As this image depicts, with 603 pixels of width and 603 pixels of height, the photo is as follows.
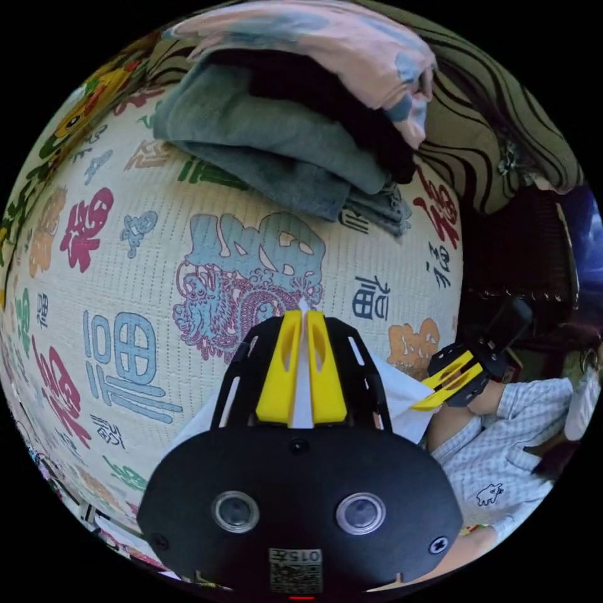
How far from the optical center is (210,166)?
13.4 centimetres

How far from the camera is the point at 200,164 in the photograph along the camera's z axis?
0.129 metres

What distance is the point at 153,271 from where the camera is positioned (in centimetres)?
11.7

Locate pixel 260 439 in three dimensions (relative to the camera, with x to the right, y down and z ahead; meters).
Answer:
(-0.014, 0.043, 0.047)

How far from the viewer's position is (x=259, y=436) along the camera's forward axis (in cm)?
4.7

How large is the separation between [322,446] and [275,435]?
1.6 cm

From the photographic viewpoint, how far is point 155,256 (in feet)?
0.383

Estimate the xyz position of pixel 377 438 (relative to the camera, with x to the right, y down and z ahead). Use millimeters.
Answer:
(24, 44, 46)

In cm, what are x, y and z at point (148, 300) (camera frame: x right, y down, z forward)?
(-13.5, -0.6, 11.5)

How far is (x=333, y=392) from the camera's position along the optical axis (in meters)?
0.069

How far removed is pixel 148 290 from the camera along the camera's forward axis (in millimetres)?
115

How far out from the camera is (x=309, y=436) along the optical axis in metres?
0.048

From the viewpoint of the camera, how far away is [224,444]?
0.043 metres
